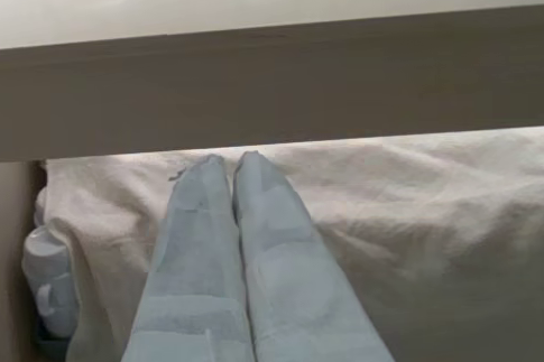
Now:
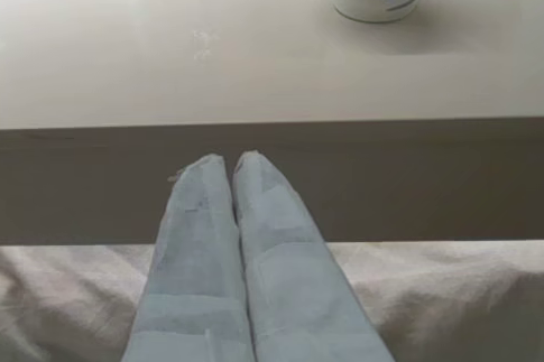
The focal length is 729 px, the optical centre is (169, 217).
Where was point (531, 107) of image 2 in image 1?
out of view
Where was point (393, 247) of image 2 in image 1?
[491, 166]
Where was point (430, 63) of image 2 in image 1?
out of view
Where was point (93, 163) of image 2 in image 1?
[277, 59]
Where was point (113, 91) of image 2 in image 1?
out of view
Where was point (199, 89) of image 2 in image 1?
out of view
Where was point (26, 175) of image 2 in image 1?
[215, 75]
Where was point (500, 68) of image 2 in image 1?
out of view
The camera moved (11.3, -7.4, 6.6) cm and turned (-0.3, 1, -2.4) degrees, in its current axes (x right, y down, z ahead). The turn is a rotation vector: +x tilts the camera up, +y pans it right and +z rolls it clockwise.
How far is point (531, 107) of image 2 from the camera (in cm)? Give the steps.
Match in image 1: out of view, so can't triangulate
Depth by eye ≈ 38.7 cm
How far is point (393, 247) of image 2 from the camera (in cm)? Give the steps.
Match in image 1: (491, 166)
Lens distortion: small
Corrected for the turn = (491, 166) rotated by (0.3, -1, 2.4) degrees = (478, 176)
Parallax in x = 478 - 393 = 85 px
Pixels from centre = 478 - 169 = 309 px
Depth = (focal length × move right - pixels from centre × move ahead) / parallax = (729 × 11.3 - 309 × 6.6) / 85 = (8237.7 - 2039.4) / 85 = 6198.3 / 85 = 72.9 cm
